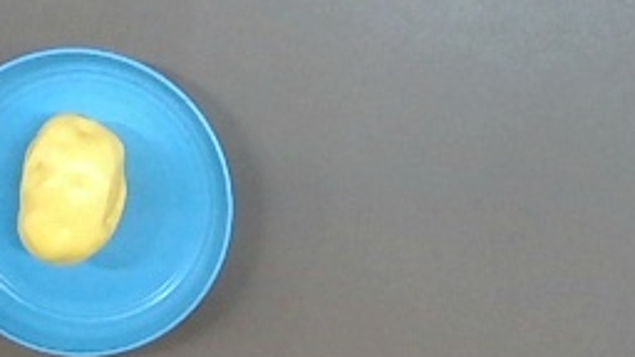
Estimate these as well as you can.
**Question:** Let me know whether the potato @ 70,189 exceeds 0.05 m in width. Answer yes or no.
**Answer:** yes

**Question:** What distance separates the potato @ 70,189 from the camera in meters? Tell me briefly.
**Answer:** From the lens, the potato @ 70,189 is about 0.57 m away.

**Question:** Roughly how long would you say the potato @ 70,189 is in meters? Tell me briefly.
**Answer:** The estimated length of the potato @ 70,189 is 0.09 m.

